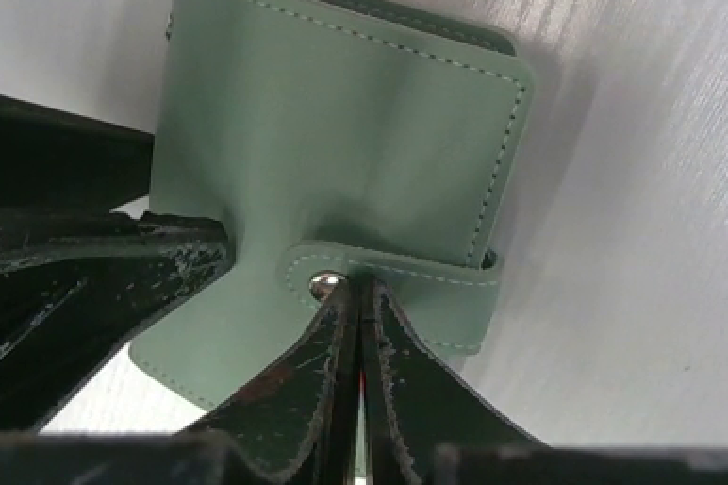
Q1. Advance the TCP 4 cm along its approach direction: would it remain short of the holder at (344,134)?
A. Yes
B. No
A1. B.

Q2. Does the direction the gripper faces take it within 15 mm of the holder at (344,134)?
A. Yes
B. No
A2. B.

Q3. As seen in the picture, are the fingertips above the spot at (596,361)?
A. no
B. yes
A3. B.

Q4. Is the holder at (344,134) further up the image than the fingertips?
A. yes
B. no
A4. A.

